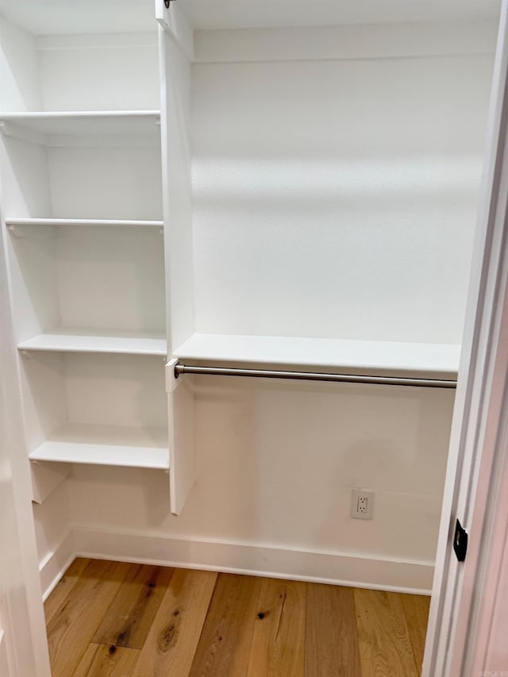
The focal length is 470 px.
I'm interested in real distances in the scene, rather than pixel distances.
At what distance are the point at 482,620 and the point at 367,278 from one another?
1252 millimetres

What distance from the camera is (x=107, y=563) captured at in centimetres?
214

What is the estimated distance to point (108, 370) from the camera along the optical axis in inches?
77.9

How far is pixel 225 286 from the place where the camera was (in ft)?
6.10

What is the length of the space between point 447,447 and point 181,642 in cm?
123

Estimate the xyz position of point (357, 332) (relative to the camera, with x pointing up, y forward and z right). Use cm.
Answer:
(2, 182, 40)

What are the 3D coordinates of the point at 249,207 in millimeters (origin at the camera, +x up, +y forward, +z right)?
(495, 1785, -17)

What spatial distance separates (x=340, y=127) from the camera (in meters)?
1.68

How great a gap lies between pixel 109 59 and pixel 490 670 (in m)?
2.03

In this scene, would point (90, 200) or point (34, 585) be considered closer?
point (34, 585)

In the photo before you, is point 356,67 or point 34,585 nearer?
point 34,585

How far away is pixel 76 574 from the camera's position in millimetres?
2074

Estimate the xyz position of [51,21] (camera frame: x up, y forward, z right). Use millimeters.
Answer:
(1083, 1614, -691)

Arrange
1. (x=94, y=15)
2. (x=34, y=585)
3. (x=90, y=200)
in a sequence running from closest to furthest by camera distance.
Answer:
(x=34, y=585), (x=94, y=15), (x=90, y=200)

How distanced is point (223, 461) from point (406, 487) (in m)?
0.76

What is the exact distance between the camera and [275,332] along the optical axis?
1870mm

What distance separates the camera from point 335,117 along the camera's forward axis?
1.68 m

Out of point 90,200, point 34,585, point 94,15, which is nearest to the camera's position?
point 34,585

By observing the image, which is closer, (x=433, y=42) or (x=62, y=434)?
(x=433, y=42)

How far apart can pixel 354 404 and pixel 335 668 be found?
915 millimetres

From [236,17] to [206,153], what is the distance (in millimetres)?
440

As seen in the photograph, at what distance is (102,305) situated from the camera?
76.0 inches

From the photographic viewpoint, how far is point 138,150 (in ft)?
5.83
